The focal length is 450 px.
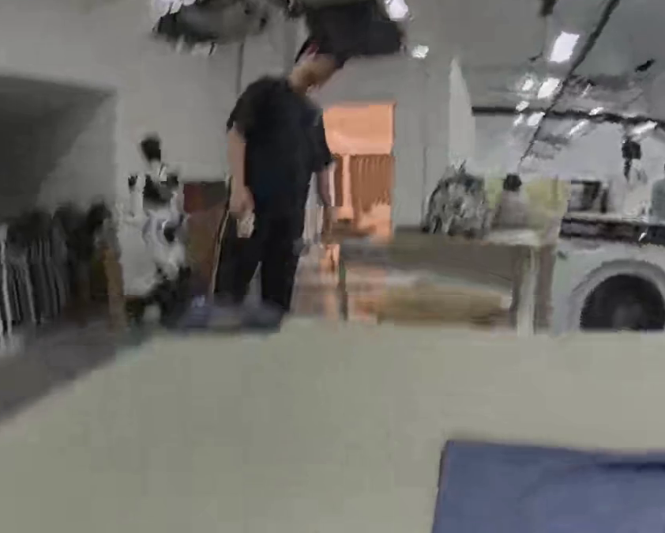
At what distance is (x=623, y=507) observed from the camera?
0.356m

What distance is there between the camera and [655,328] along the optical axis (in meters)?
1.391

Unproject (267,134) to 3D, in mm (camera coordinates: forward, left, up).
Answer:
(1828, 281, 542)

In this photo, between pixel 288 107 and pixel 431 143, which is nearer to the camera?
pixel 288 107

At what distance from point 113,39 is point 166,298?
10.454ft

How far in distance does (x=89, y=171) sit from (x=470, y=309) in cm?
480.4

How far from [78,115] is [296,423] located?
5.616m

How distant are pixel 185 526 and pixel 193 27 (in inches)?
252.45

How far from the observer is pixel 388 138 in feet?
21.775

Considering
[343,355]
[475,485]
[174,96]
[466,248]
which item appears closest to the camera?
[475,485]

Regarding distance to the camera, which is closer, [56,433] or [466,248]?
[56,433]

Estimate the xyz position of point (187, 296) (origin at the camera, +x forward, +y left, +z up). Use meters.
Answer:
(3.787, 1.246, -0.217)

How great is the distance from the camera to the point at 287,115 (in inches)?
72.21

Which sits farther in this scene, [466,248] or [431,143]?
[431,143]

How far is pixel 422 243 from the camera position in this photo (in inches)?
66.76

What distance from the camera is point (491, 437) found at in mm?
540

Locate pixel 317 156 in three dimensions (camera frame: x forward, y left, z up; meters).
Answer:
(1.971, 0.076, 0.483)

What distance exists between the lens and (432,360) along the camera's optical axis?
870 millimetres

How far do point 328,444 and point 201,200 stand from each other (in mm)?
5291

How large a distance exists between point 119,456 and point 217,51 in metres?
6.994

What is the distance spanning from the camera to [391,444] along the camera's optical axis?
554 millimetres

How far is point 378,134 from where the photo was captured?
21.917 feet

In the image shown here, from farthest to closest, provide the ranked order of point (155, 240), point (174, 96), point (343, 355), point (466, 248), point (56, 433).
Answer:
point (174, 96), point (155, 240), point (466, 248), point (343, 355), point (56, 433)
